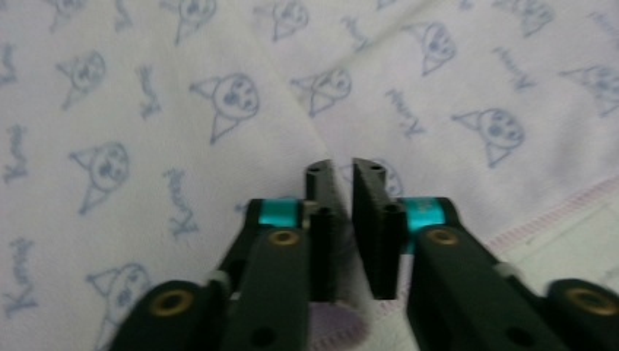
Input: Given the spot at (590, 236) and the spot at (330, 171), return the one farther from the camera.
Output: The spot at (590, 236).
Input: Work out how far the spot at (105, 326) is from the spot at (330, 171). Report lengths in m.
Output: 0.093 meters.
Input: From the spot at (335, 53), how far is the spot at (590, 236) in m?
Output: 0.128 meters.
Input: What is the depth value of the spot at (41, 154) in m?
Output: 0.134 meters.
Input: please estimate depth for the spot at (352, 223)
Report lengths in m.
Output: 0.100 meters.
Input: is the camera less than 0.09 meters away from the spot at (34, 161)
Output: No.
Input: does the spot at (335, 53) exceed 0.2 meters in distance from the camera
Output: No.
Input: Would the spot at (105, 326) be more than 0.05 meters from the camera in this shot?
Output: Yes.
